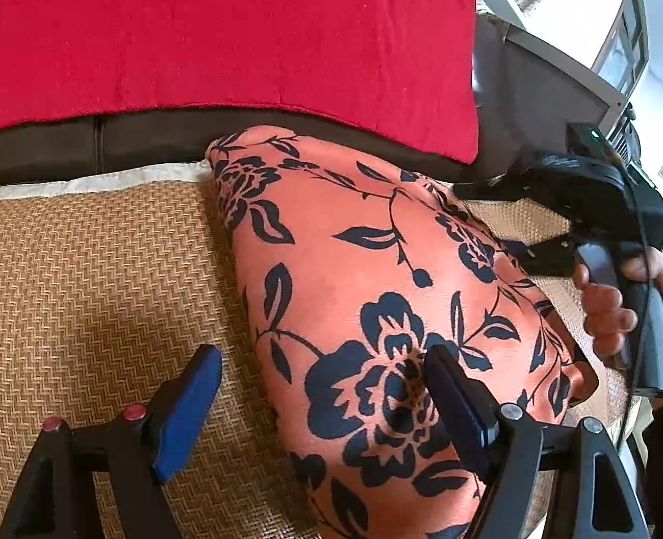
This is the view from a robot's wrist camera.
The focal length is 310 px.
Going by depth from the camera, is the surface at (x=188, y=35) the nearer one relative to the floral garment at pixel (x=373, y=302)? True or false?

False

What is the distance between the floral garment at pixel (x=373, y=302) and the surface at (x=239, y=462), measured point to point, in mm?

Roughly 105 millimetres in a straight line.

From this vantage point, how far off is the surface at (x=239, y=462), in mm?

Roughly 132 millimetres.

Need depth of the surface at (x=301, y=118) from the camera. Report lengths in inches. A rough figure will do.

I'd say 14 inches.

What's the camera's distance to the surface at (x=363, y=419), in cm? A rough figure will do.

Maybe 10 centimetres.

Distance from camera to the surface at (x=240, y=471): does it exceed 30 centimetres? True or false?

False

